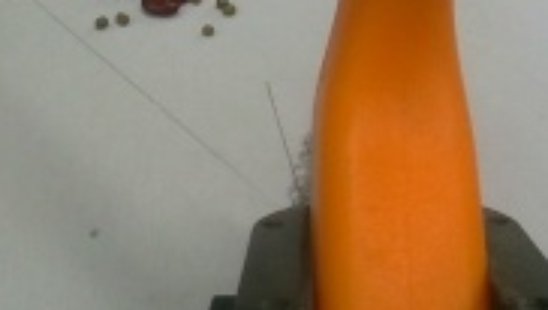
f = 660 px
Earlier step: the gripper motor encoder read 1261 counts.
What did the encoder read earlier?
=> The gripper motor encoder read 1261 counts.
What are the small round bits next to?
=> The small round bits are next to a dark red item on the pale surface.
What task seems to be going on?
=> A gripper seems to be holding an orange tool, perhaps to clean up the small bits on the surface.
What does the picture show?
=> A large smooth orange object sits between dark gripper jaws above a pale surface, with small greenish round bits and a dark red item near the top.
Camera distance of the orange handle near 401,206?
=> 8.8 centimetres.
